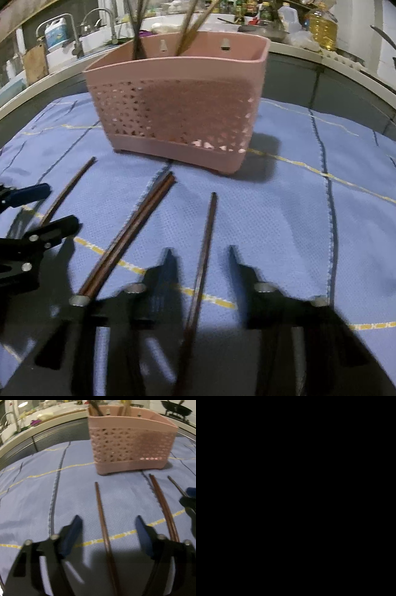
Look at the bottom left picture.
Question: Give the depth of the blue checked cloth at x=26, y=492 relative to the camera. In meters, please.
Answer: 0.163 meters

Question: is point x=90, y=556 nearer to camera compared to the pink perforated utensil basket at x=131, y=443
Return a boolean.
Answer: true

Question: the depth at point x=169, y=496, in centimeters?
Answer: 13.4 centimeters

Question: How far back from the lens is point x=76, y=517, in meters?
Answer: 0.115 meters

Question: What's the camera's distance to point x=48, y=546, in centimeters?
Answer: 6.5 centimeters

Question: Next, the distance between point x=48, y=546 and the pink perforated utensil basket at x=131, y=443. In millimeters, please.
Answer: 164 millimeters

